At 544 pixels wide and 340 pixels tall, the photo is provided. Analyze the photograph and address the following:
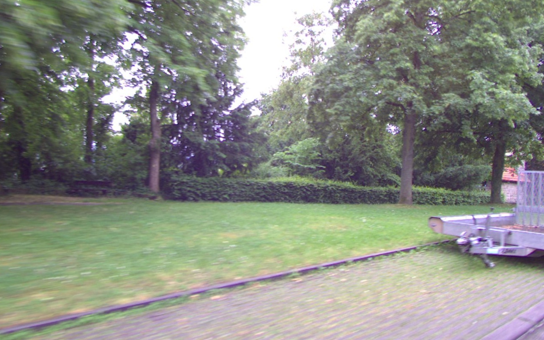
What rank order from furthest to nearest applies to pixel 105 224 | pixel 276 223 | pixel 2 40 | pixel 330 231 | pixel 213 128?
pixel 213 128
pixel 276 223
pixel 330 231
pixel 105 224
pixel 2 40

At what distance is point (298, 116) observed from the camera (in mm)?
30885

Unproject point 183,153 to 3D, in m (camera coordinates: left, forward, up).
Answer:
(4.24, 20.06, 0.77)

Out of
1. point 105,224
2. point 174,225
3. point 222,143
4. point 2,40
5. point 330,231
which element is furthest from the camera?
point 222,143

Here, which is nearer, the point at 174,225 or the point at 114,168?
the point at 174,225

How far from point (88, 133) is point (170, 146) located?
17.1 ft

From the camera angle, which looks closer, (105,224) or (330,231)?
(105,224)

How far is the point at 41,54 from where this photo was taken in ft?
16.2

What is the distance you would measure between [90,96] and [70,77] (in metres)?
2.67

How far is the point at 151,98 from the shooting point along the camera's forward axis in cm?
1861

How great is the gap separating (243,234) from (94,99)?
731 inches

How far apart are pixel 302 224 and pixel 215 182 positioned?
10.2 m

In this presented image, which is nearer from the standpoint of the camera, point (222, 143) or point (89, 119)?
point (222, 143)

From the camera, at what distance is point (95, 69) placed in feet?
19.8

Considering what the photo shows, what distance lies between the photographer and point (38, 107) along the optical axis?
16.5 m

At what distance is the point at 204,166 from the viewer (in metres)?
19.9

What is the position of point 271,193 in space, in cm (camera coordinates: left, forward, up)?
(6, 2181, -114)

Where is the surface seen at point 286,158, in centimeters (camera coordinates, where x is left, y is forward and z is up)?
(-88, 2612, 67)

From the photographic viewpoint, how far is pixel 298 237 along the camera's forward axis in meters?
7.79

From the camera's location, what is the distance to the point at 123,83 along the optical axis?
65.6 ft

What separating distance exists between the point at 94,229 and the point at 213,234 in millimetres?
2040

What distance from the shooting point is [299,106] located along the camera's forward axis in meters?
29.4

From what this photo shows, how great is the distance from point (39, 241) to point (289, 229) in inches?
178
